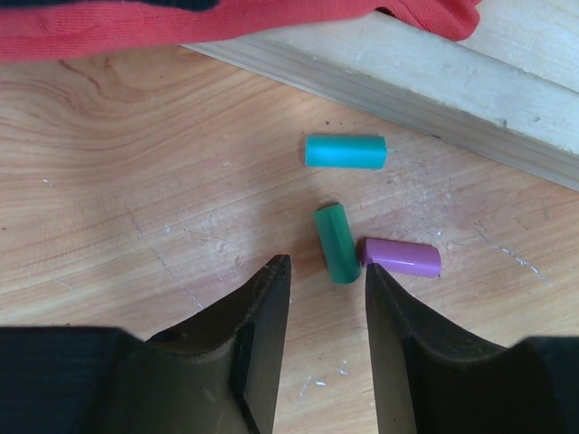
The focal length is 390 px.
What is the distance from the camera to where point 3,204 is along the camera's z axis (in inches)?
6.40

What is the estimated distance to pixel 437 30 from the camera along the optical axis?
4.39 inches

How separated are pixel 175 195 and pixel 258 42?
75 mm

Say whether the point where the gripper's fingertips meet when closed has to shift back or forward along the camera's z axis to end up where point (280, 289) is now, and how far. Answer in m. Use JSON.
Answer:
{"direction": "back", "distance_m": 0.030}

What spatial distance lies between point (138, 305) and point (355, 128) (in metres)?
0.113

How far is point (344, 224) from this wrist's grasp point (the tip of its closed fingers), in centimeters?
1.9

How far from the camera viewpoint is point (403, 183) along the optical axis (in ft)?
0.507

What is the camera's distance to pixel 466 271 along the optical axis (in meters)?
0.159

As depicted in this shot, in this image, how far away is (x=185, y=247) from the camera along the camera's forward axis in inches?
6.38

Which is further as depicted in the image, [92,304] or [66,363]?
[92,304]

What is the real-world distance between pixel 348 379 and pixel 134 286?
0.098m

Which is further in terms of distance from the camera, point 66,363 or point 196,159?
point 196,159

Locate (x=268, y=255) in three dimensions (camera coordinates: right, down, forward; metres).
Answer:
(-0.008, 0.016, 0.161)

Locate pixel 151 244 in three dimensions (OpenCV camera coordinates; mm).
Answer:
(-55, 11, 162)

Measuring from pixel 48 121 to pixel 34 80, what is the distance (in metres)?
0.015

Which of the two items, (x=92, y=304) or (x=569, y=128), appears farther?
(x=92, y=304)

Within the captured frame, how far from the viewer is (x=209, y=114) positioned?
154 mm

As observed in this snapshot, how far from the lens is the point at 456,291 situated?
16.0 cm

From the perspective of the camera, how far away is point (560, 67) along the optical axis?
0.140m

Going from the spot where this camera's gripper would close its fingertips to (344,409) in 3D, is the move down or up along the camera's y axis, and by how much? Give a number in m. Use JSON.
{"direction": "down", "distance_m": 0.065}

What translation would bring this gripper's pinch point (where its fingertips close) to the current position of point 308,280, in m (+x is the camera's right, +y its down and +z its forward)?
(-0.006, 0.006, 0.014)

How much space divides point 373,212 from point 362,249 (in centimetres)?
1.6

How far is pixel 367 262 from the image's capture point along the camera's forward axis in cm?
15.2

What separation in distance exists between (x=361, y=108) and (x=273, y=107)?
3.4cm

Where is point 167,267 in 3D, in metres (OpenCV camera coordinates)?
(-0.049, 0.020, 0.164)

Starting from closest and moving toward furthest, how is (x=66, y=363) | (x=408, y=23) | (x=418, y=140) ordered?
(x=66, y=363), (x=408, y=23), (x=418, y=140)

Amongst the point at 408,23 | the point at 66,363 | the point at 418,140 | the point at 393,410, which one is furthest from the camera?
the point at 418,140
